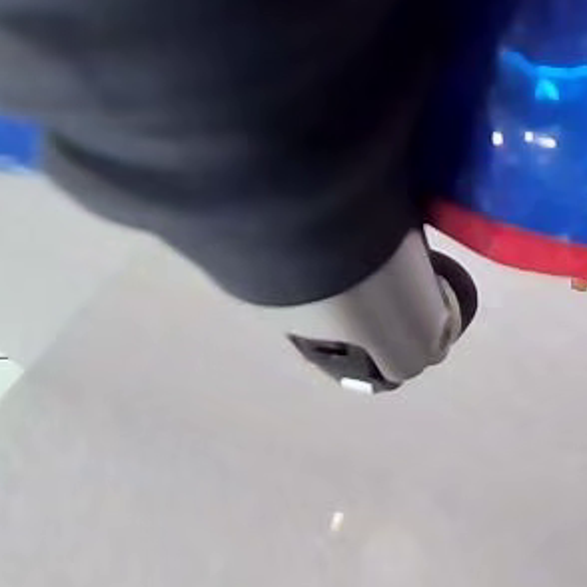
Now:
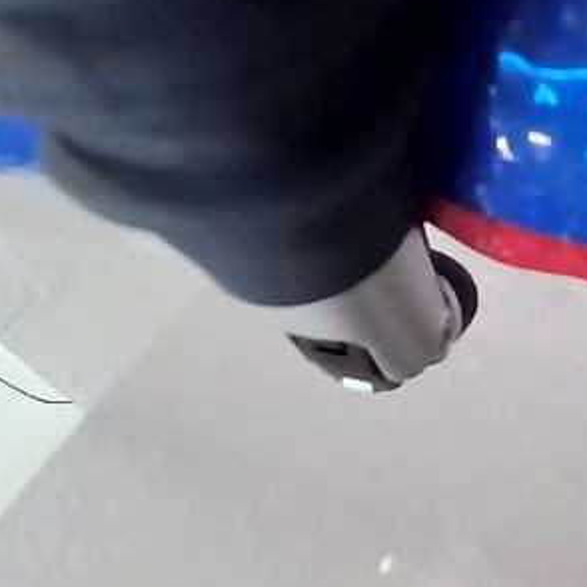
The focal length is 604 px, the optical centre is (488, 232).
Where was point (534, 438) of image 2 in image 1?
[485, 387]
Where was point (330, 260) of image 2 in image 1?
on the gripper
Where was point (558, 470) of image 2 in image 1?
[507, 417]
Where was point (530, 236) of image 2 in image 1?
on the gripper
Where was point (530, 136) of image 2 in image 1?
moved
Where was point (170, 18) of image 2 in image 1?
on the gripper
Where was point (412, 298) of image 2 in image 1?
on the gripper
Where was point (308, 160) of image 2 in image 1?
on the gripper
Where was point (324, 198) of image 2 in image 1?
on the gripper
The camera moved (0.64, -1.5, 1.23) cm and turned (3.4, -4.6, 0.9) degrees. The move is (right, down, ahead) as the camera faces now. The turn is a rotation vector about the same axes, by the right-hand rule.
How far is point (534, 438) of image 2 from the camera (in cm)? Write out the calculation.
In image 1: (485, 387)
Lens distortion: small
Corrected for the turn = (485, 387) rotated by (-3.4, 4.6, -0.9) degrees = (537, 426)
Parallax in y = 426 - 438 = -12 px
Pixels from centre = 426 - 232 = 194 px
Depth = (focal length * move down - pixels from centre * move ahead) / parallax = (604 * (-1.5) - 194 * 1.23) / (-12) = (-906 - 238.62) / (-12) = -1144.62 / (-12) = 95.4 cm
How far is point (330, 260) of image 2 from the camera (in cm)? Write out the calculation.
In image 1: it moves with the camera, so can't triangulate
Estimated depth ~ 7.1 cm
